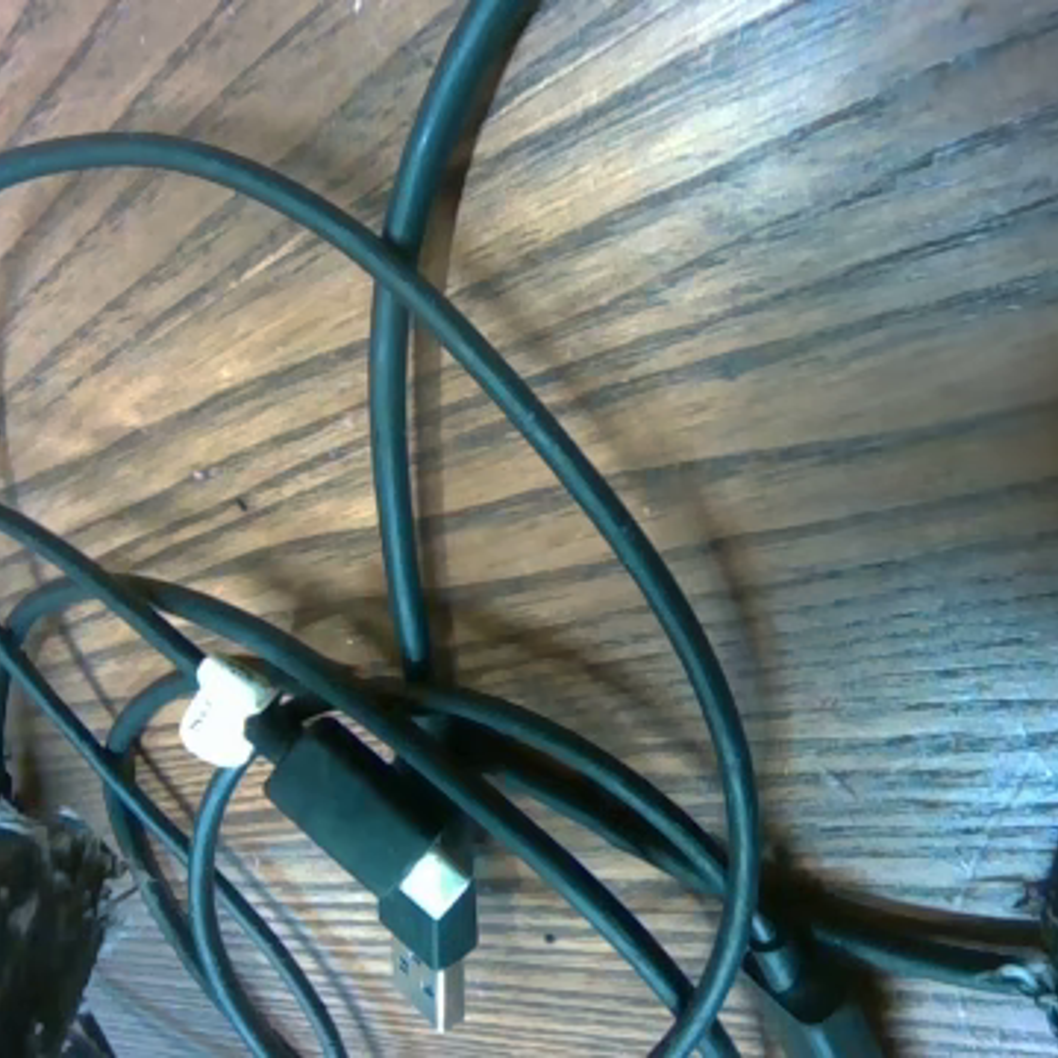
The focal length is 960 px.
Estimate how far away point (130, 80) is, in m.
0.109
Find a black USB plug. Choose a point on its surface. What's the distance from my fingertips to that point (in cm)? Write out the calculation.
Where the fingertips would meet: pixel (589, 875), depth ≈ 9.5 cm
Black USB plug: pixel (368, 809), depth ≈ 11.4 cm
Ahead = object depth - fingertip depth = 11.4 - 9.5 = 1.9 cm
Right of the fingertips ≈ -2.6 cm
Down from the fingertips ≈ -0.1 cm
Straight-line distance = √(ahead² + right² + down²) = √(1.9² + (-2.6)² + (-0.1)²) = 3.2 cm
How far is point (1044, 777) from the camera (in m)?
0.093
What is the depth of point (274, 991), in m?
0.185
